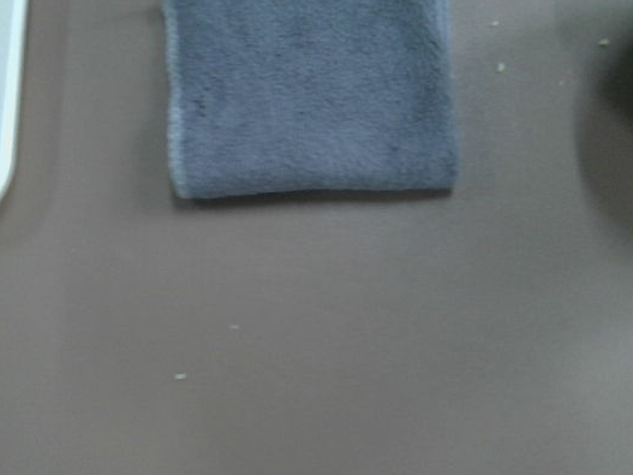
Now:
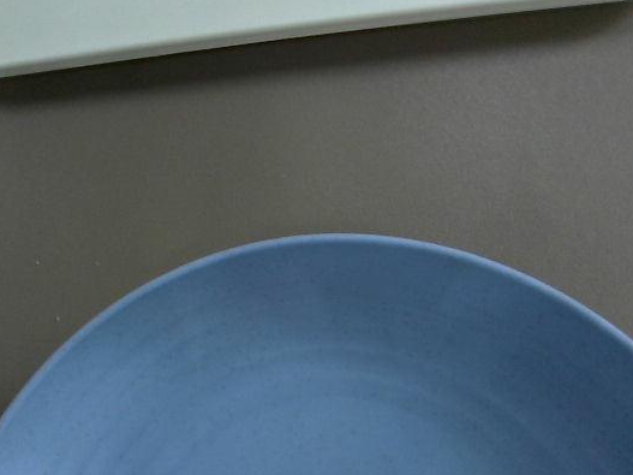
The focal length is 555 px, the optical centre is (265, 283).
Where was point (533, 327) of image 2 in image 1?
out of view
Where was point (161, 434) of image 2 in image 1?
out of view
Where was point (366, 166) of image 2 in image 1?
out of view
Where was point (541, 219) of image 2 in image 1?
out of view
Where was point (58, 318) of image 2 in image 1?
out of view
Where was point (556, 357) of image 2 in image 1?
out of view
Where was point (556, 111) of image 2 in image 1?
out of view
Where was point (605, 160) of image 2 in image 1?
out of view
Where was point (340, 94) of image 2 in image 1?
out of view
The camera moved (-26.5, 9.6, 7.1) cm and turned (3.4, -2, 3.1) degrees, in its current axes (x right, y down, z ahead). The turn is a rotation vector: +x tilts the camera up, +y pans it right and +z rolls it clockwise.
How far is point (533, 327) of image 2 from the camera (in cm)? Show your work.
In image 1: out of view, so can't triangulate
Depth by eye ≈ 15.2 cm
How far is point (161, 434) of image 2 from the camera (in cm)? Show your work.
In image 1: out of view, so can't triangulate
Depth by eye ≈ 17.7 cm
